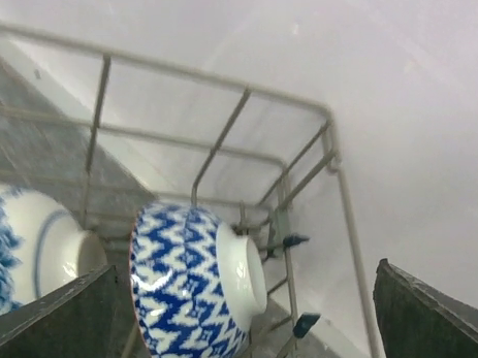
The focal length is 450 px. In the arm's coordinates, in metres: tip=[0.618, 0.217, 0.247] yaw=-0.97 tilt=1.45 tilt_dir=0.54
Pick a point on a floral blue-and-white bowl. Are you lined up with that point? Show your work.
Floral blue-and-white bowl: at (198, 288)
Where the gripper would land, going straight down: (158, 356)
Gap right in the image ≈ 0.012 m
Gap up in the image ≈ 0.032 m
Image right, in the arm's axes = (cos(yaw), sin(yaw)) = (cos(-0.97), sin(-0.97)) = (0.565, -0.825)
Image up, in the arm's axes = (-sin(yaw), cos(yaw)) = (0.825, 0.565)
Move = gap right × image right + gap up × image up = 0.012 × (0.565, -0.825) + 0.032 × (0.825, 0.565) = (0.033, 0.008) m
Goal = tip + move = (0.618, 0.217) + (0.033, 0.008) = (0.651, 0.225) m
Length of the move = √(0.033² + 0.008²) = 0.034 m
Lined up (within 0.02 m)? 0.034 ≥ 0.02, so no
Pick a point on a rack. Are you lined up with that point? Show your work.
Rack: at (272, 224)
Where the gripper would land, going straight down: (158, 356)
Gap right in the image ≈ 0.087 m
Gap up in the image ≈ 0.122 m
Image right, in the arm's axes = (cos(yaw), sin(yaw)) = (cos(-0.97), sin(-0.97)) = (0.565, -0.825)
Image up, in the arm's axes = (-sin(yaw), cos(yaw)) = (0.825, 0.565)
Move = gap right × image right + gap up × image up = 0.087 × (0.565, -0.825) + 0.122 × (0.825, 0.565) = (0.150, -0.003) m
Goal = tip + move = (0.618, 0.217) + (0.150, -0.003) = (0.768, 0.214) m
Length of the move = √(0.150² + (-0.003)²) = 0.150 m
Lined up (within 0.02 m)? 0.150 ≥ 0.02, so no
